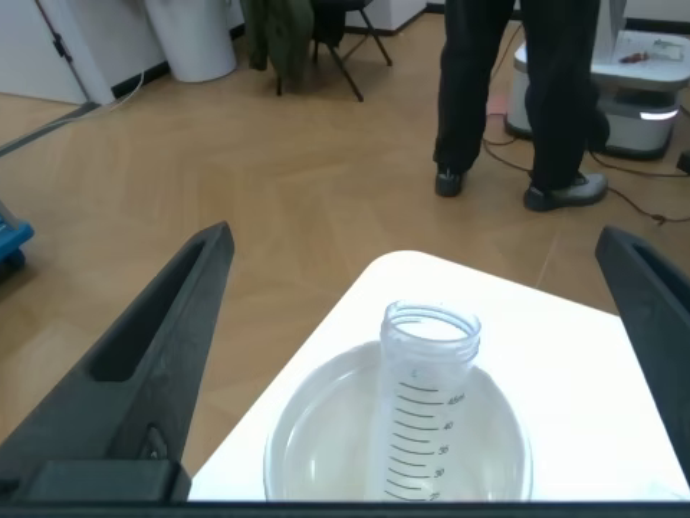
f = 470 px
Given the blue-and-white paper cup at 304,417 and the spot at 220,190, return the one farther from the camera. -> spot at 220,190
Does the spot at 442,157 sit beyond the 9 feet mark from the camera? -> nope
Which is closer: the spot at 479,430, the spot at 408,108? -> spot at 479,430
